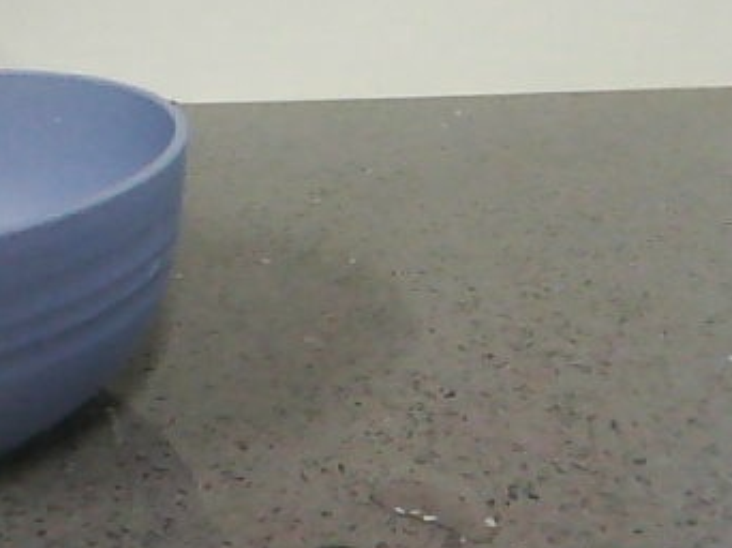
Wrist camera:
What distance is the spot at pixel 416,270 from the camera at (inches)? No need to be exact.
The distance from the camera to the spot at pixel 416,270 is 14 inches.
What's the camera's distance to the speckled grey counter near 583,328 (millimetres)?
The estimated depth of the speckled grey counter near 583,328 from the camera is 321 millimetres.
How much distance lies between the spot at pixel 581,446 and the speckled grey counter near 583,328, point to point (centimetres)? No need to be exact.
The 3D distance between the spot at pixel 581,446 and the speckled grey counter near 583,328 comes to 7 centimetres.
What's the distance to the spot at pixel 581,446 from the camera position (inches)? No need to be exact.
From where the picture was taken, the spot at pixel 581,446 is about 10 inches away.
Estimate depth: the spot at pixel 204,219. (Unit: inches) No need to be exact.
Along the camera's viewing axis, the spot at pixel 204,219 is 16 inches out.
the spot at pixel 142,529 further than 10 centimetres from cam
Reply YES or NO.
YES.
